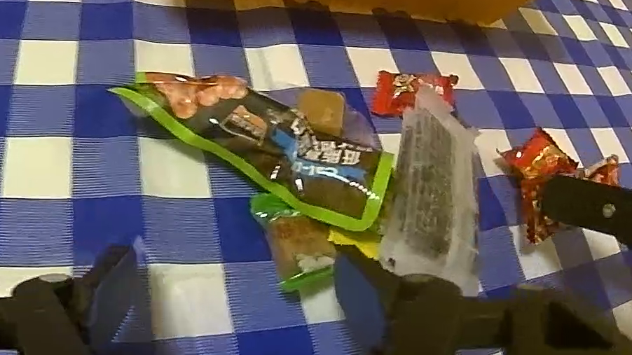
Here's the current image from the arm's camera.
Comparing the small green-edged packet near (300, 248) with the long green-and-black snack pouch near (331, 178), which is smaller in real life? the small green-edged packet
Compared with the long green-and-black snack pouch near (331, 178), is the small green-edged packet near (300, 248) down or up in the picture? down
